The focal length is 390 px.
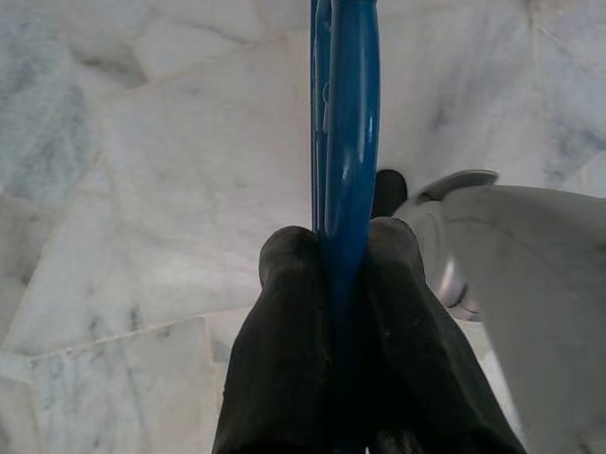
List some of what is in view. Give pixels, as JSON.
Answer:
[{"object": "blue hanger", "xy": [343, 113]}]

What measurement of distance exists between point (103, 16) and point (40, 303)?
479 mm

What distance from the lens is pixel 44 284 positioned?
649 millimetres

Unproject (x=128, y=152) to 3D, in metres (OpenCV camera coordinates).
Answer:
(-0.284, -0.120, 0.616)

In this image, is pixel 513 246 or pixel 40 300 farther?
pixel 40 300

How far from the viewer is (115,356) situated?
2.192 ft

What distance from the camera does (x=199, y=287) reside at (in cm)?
64.6

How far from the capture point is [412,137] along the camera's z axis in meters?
0.60

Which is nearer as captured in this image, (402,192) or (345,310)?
(345,310)

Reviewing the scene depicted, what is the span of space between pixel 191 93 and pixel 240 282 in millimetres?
313

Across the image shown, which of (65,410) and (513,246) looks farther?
(65,410)

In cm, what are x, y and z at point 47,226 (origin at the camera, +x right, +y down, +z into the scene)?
(-42.6, -0.1, 63.3)

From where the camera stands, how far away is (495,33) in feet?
1.87

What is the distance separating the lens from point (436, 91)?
0.59 meters

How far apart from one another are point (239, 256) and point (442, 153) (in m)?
0.37

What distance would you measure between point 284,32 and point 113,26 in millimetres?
262

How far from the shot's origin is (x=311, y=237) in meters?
0.08

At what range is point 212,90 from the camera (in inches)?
23.57
